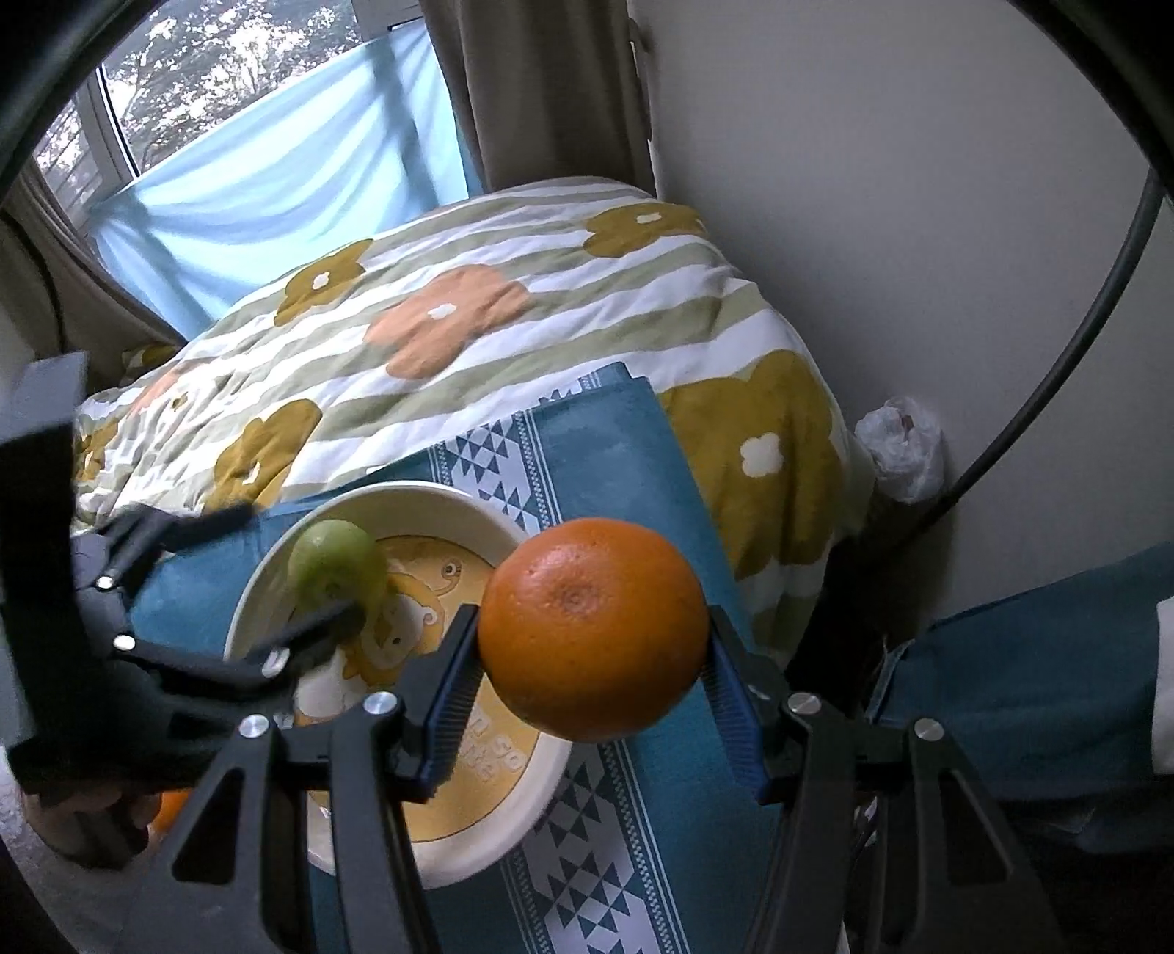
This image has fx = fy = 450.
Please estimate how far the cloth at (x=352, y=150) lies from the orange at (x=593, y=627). 148.1 cm
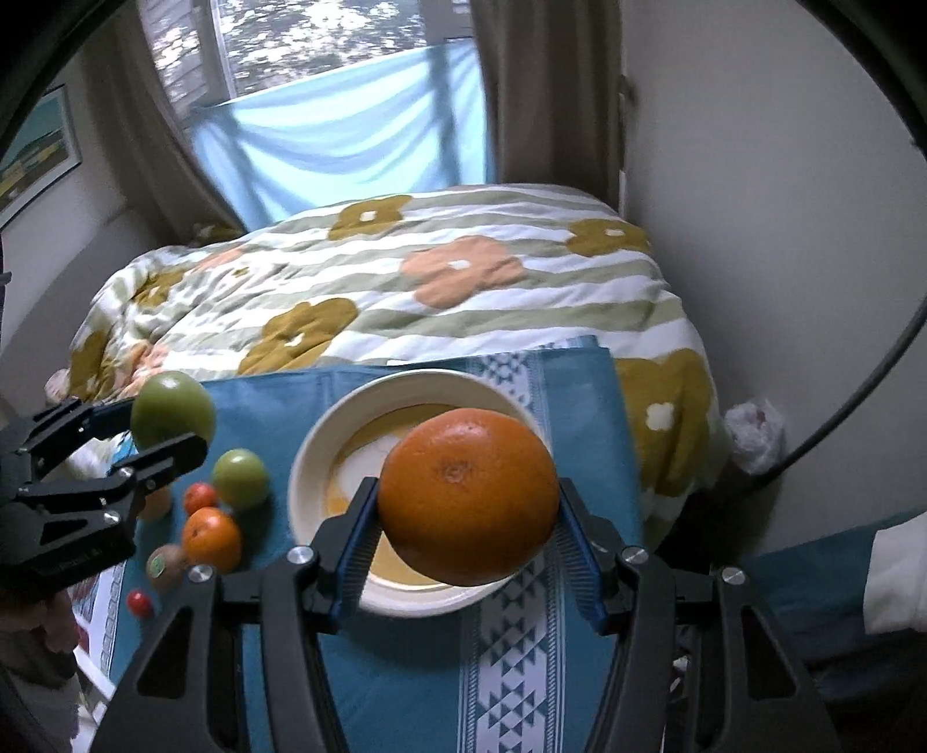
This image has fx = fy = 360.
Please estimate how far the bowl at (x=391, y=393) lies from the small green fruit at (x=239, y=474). 15.2 cm
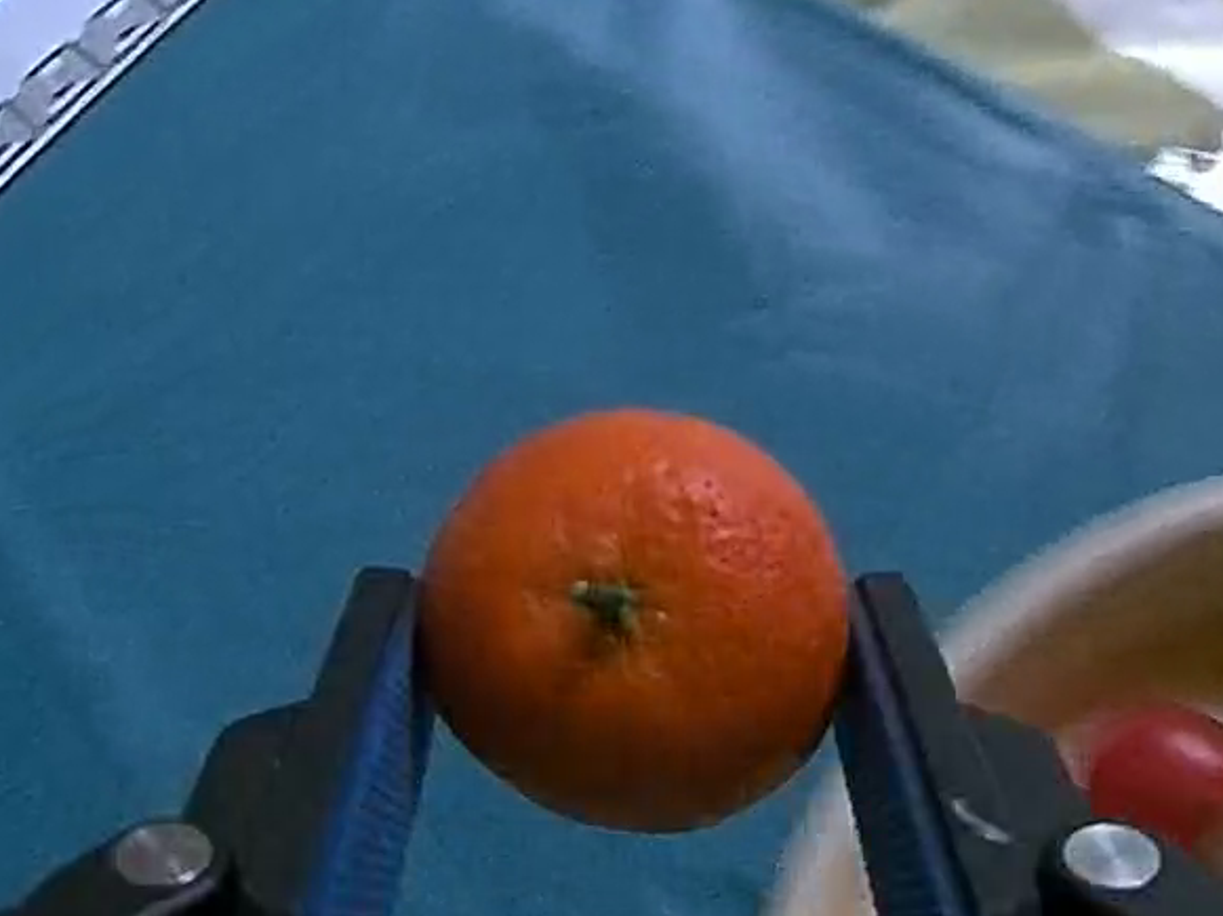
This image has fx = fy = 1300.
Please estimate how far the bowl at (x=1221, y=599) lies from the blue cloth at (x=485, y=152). 18.8 cm
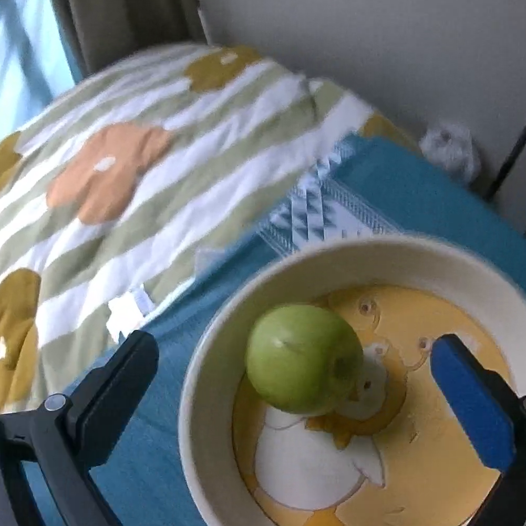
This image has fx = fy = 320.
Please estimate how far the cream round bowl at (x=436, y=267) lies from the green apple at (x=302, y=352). 10.0 cm
